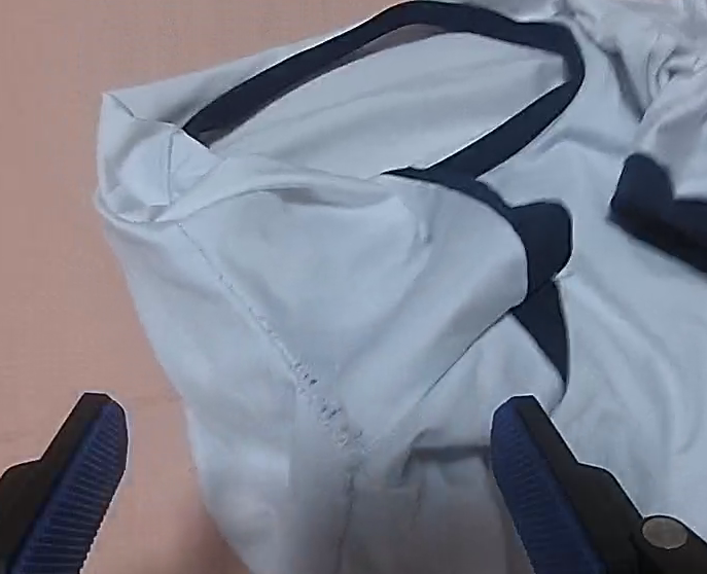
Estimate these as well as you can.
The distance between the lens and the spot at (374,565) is 15.3 cm.
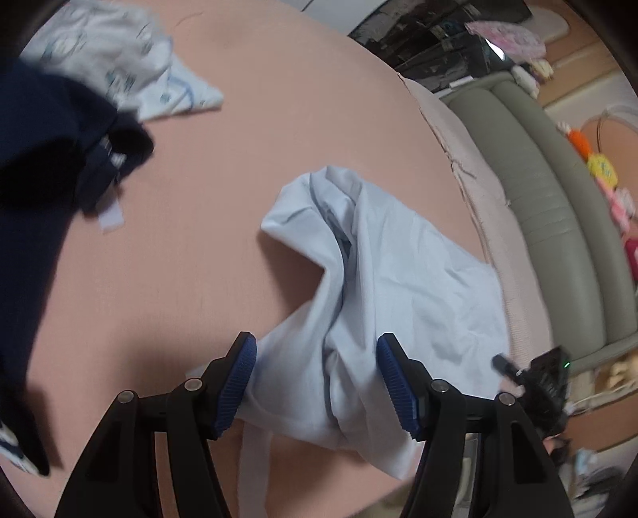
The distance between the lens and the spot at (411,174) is 38.9 cm.
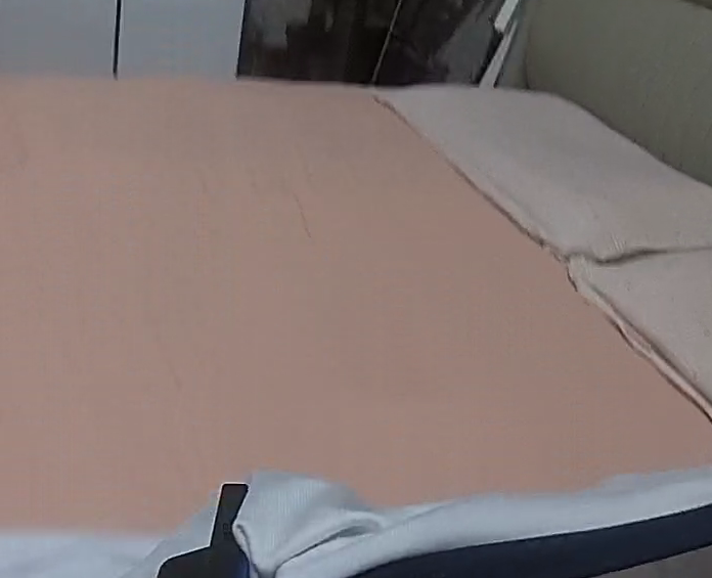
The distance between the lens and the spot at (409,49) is 204.7 cm.
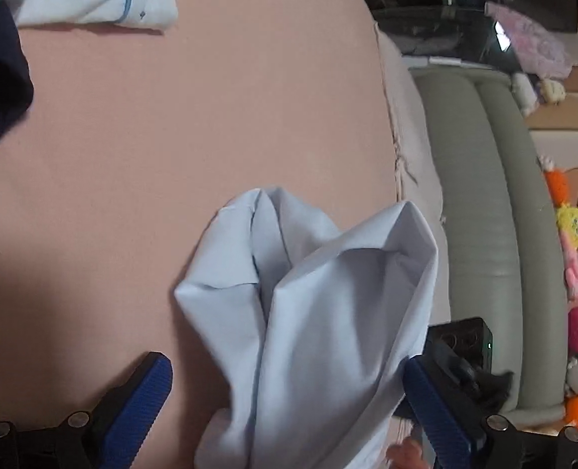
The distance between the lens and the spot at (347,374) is 11.0 cm.
